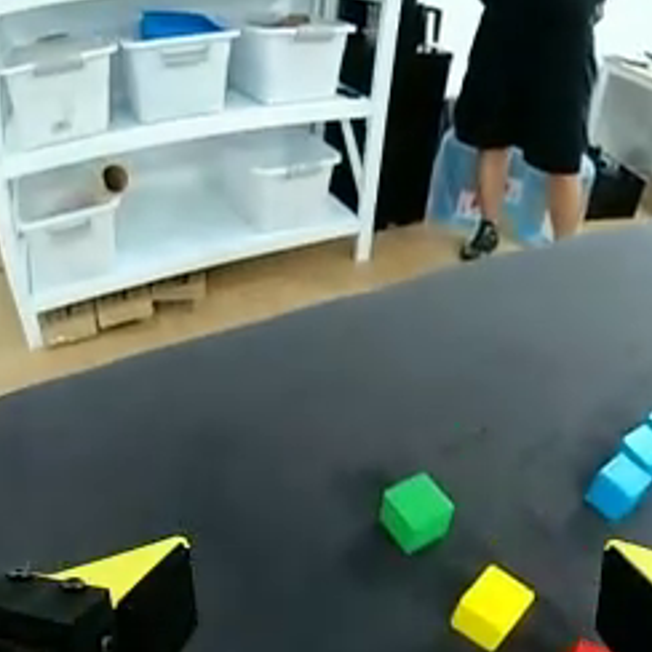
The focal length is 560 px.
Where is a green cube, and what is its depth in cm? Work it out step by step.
Position in the image: (412, 506)
Endpoints: (391, 532), (442, 490)
Apparent span = sqrt((442 - 391)^2 + (532 - 490)^2) = 66 px
Real span ≈ 3.8 cm
Distance = focal length * real span / apparent span = 560 * 3.8 / 66 = 32.2 cm
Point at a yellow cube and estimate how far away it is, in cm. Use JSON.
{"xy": [490, 610], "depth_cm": 25.9}
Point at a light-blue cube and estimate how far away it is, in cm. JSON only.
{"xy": [621, 484], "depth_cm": 33.2}
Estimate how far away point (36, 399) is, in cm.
35.1
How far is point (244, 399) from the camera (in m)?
0.389
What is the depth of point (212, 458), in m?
0.344
